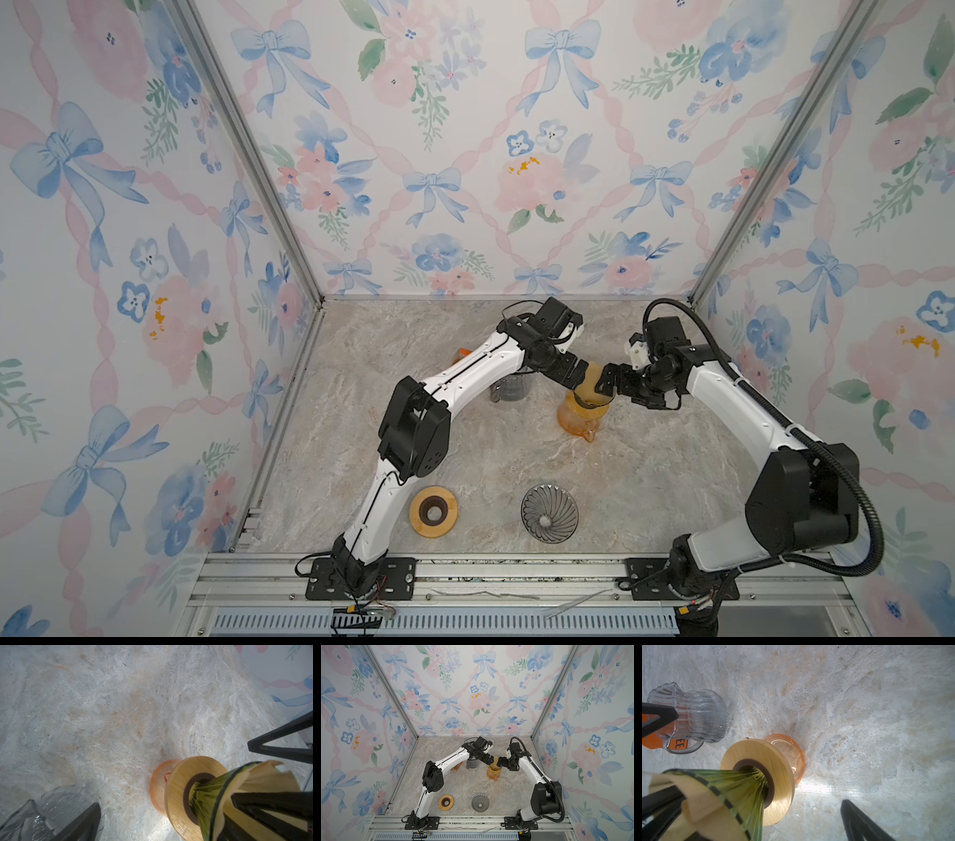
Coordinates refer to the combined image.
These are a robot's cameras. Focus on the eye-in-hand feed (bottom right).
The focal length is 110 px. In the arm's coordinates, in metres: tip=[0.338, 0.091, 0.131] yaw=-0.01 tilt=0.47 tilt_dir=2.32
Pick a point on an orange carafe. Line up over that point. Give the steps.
Orange carafe: pixel (791, 753)
Going straight down, the gripper lands at: (796, 791)
Gap right in the picture ≈ -0.036 m
Gap up in the picture ≈ 0.016 m
Picture right, in the arm's axes = (cos(yaw), sin(yaw)) = (cos(-0.01), sin(-0.01)) = (1.000, -0.010)
Picture up, in the arm's axes = (-sin(yaw), cos(yaw)) = (0.010, 1.000)
Move = gap right × picture right + gap up × picture up = -0.036 × (1.000, -0.010) + 0.016 × (0.010, 1.000) = (-0.036, 0.016) m
New position = tip + move = (0.338, 0.091) + (-0.036, 0.016) = (0.302, 0.107) m
Length of the move = √((-0.036)² + 0.016²) = 0.039 m
Lined up before the move (within 0.02 m)? 0.039 ≥ 0.02, so no
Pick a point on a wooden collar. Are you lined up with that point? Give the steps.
Wooden collar: pixel (750, 753)
Going straight down, the gripper lands at: (796, 791)
Gap right in the picture ≈ -0.052 m
Gap up in the picture ≈ 0.035 m
Picture right, in the arm's axes = (cos(yaw), sin(yaw)) = (cos(-0.01), sin(-0.01)) = (1.000, -0.010)
Picture up, in the arm's axes = (-sin(yaw), cos(yaw)) = (0.010, 1.000)
Move = gap right × picture right + gap up × picture up = -0.052 × (1.000, -0.010) + 0.035 × (0.010, 1.000) = (-0.052, 0.036) m
New position = tip + move = (0.338, 0.091) + (-0.052, 0.036) = (0.286, 0.127) m
Length of the move = √((-0.052)² + 0.036²) = 0.063 m
Lined up (within 0.02 m)? 0.063 ≥ 0.02, so no
